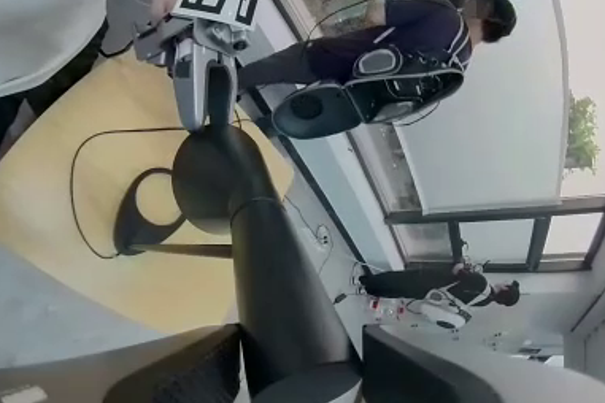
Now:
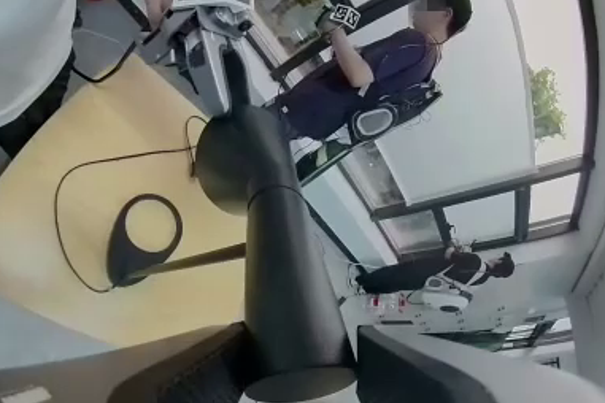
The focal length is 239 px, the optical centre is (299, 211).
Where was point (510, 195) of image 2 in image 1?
[529, 223]
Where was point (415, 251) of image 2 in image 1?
[423, 261]
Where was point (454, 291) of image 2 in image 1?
[454, 308]
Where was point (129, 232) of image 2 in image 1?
[138, 203]
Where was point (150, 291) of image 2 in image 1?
[151, 263]
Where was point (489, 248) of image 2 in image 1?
[498, 271]
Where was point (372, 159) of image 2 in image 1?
[396, 160]
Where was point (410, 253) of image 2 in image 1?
[418, 262]
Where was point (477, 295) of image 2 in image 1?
[475, 317]
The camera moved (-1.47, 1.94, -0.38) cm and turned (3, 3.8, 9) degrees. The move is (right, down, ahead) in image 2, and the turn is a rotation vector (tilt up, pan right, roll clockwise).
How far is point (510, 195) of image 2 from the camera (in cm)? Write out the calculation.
Match in image 1: (529, 223)
Lens distortion: too large to triangulate
Depth by eye ≈ 182.4 cm
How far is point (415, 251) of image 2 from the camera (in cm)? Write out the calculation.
Match in image 1: (423, 261)
Lens distortion: too large to triangulate
Depth by eye ≈ 287.7 cm
